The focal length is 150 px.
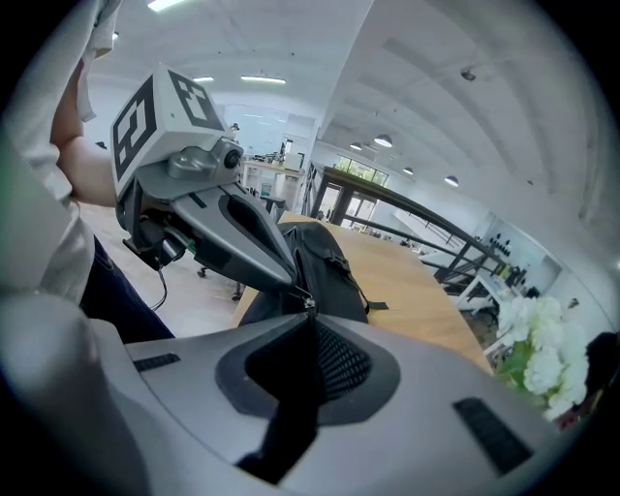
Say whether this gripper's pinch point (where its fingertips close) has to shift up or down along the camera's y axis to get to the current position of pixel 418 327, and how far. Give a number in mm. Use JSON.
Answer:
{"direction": "down", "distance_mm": 185}

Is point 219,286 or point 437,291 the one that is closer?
point 437,291

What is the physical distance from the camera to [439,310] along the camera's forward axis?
39.6cm

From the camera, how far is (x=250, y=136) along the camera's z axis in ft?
12.117

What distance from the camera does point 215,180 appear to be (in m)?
0.099

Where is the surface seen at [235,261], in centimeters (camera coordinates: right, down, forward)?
(-5.0, 1.2, 9.0)

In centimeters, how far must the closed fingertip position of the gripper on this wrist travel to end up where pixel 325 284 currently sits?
10.6

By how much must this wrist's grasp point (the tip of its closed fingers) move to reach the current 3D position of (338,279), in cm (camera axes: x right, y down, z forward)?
(5.2, 0.8, 12.8)

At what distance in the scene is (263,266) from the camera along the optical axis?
0.099 meters

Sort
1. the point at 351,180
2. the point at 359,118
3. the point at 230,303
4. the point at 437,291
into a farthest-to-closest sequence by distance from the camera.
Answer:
the point at 359,118 → the point at 230,303 → the point at 351,180 → the point at 437,291

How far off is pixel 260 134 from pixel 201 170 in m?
5.096

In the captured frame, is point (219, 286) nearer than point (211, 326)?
No

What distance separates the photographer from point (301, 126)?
12.380 feet

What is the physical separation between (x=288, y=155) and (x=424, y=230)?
5.719 m

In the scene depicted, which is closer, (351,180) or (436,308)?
(436,308)

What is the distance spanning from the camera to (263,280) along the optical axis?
0.339 ft

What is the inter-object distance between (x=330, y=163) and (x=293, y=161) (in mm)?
3589

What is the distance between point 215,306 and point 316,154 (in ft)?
18.162

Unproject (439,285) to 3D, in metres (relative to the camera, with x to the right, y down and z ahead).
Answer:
(0.601, 0.201, 0.544)

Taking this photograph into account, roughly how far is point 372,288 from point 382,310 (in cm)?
8.0

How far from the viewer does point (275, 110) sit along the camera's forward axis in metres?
3.378

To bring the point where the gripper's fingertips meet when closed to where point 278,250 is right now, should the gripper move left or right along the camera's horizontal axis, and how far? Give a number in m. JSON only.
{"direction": "left", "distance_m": 0.022}

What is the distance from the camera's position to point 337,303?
20.3 cm

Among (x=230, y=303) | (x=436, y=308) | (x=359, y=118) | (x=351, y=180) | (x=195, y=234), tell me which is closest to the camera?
(x=195, y=234)

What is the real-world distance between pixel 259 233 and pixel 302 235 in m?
0.113

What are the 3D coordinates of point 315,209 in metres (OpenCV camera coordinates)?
(0.023, -0.198, 0.864)

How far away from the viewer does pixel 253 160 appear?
226.4cm
